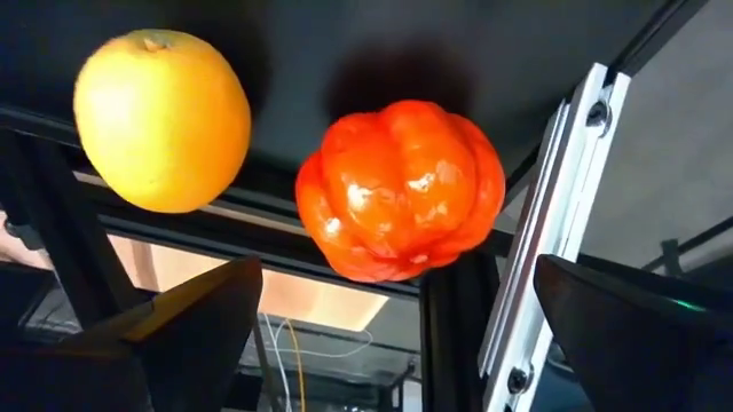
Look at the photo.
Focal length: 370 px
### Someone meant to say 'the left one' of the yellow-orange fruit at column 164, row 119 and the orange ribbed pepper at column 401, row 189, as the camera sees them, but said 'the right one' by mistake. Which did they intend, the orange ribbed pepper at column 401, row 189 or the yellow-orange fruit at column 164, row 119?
the yellow-orange fruit

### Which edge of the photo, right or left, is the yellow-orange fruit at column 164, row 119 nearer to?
left

